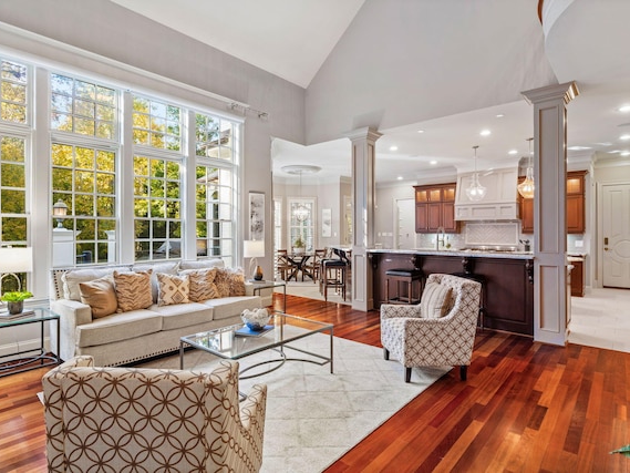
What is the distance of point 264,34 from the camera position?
5580 mm

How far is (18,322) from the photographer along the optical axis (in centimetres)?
293

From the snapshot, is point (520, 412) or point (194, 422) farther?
point (520, 412)

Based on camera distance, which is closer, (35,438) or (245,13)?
(35,438)

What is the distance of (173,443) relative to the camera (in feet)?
3.86

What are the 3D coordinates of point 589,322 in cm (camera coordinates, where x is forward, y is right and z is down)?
(522, 384, 121)

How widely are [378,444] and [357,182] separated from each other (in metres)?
4.36

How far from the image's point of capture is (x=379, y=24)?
5.76 meters

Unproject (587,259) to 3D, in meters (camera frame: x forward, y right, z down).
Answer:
(7.64, 5.59, 0.48)

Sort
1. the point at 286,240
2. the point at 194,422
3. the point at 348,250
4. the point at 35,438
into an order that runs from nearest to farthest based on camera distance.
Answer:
the point at 194,422
the point at 35,438
the point at 348,250
the point at 286,240

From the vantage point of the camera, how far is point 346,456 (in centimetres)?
210

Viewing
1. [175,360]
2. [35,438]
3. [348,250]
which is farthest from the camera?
[348,250]

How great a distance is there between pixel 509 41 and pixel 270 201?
4.11 m

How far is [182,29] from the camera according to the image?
499 cm

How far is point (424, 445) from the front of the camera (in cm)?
223

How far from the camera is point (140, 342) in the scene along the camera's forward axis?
3.41 m

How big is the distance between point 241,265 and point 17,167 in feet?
10.6

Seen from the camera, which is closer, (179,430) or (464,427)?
(179,430)

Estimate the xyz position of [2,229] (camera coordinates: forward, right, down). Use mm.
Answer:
(3592, -3205, -68)

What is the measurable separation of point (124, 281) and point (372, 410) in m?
2.78

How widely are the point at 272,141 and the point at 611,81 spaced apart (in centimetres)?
470

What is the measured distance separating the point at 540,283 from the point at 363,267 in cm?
245

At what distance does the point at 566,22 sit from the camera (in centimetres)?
302
